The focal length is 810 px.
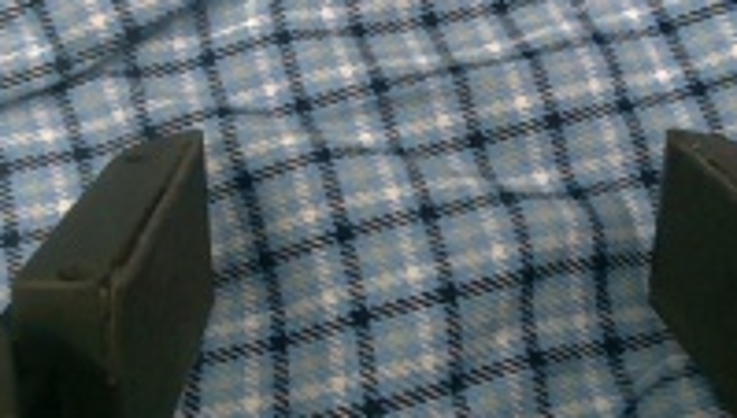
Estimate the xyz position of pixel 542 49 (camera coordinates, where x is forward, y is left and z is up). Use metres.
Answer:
(0.143, -0.031, 0.029)

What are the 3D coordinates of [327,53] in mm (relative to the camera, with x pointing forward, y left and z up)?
(141, 7, 28)

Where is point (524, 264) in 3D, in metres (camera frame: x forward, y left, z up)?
(0.130, -0.025, -0.009)

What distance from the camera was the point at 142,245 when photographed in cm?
7.6

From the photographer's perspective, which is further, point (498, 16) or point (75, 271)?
point (498, 16)

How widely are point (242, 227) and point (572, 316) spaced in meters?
0.05

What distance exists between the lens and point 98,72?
0.461 feet

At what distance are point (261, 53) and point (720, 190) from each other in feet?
0.27

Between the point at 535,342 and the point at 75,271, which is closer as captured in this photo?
the point at 75,271

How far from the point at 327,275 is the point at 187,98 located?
4.0 centimetres

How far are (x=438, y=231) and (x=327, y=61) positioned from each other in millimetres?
36

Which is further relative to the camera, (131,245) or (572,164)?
(572,164)

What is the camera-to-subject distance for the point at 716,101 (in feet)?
0.45

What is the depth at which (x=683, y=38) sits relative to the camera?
14.2 cm

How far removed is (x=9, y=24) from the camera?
0.14m

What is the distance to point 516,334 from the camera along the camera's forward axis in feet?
0.42

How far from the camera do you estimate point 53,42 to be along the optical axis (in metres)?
0.14

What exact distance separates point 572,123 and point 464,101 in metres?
0.02

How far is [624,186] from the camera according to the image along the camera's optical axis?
0.416 ft

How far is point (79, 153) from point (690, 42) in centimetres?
10.9

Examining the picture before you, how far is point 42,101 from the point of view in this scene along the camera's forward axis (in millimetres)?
139
